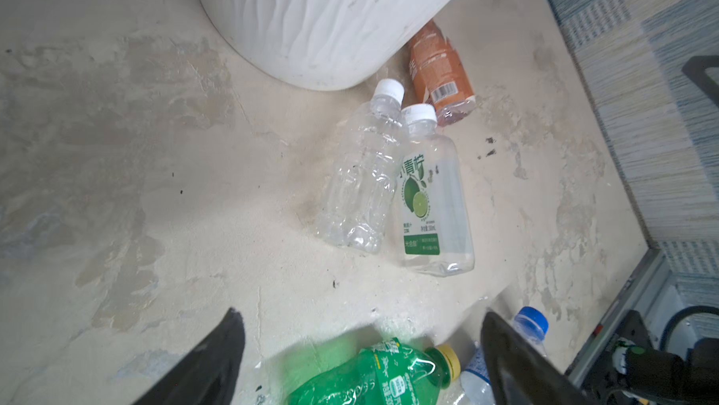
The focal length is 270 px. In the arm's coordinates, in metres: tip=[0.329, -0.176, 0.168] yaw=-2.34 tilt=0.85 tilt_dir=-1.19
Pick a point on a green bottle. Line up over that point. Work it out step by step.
Green bottle: pixel (386, 383)
Where the gripper would land: (282, 285)
Offset right in the image ≈ 0.080 m
Offset up in the image ≈ -0.070 m
Image right, in the arm's axes = (cos(yaw), sin(yaw)) = (cos(-2.34), sin(-2.34)) = (-0.696, -0.718)
Image up, in the arm's axes = (-sin(yaw), cos(yaw)) = (0.718, -0.696)
Move = offset right × image right + offset up × image up = 0.080 × (-0.696, -0.718) + (-0.070) × (0.718, -0.696) = (-0.106, -0.009) m
Target = tip + move = (0.329, -0.176) + (-0.106, -0.009) = (0.223, -0.185) m
Length of the move = √((-0.106)² + (-0.009)²) = 0.106 m
Already lined up (within 0.02 m)? 0.106 ≥ 0.02, so no
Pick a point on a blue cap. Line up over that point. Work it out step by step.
Blue cap: pixel (529, 312)
Where the gripper would land: (282, 285)
Offset right in the image ≈ 0.271 m
Offset up in the image ≈ -0.038 m
Image right, in the arm's axes = (cos(yaw), sin(yaw)) = (cos(-2.34), sin(-2.34)) = (-0.696, -0.718)
Image up, in the arm's axes = (-sin(yaw), cos(yaw)) = (0.718, -0.696)
Move = offset right × image right + offset up × image up = 0.271 × (-0.696, -0.718) + (-0.038) × (0.718, -0.696) = (-0.216, -0.168) m
Target = tip + move = (0.329, -0.176) + (-0.216, -0.168) = (0.113, -0.344) m
Length of the move = √((-0.216)² + (-0.168)²) = 0.274 m
Already lined up (within 0.02 m)? 0.274 ≥ 0.02, so no
